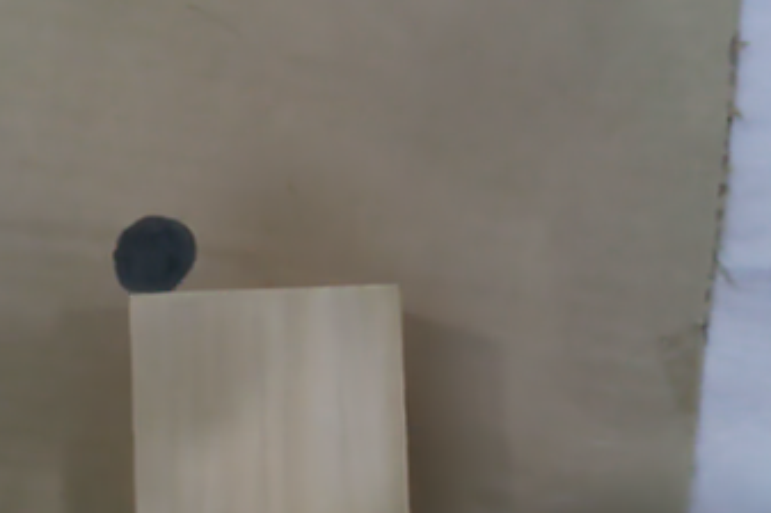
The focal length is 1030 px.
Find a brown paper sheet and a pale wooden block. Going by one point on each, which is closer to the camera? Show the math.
Brown paper sheet: at (415, 106), depth ≈ 28.9 cm
Pale wooden block: at (266, 365), depth ≈ 19.3 cm
Depths: 19.3 < 28.9
Closer to the camera: pale wooden block
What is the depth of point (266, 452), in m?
0.190
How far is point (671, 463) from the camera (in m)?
0.292
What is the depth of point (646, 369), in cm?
29.2
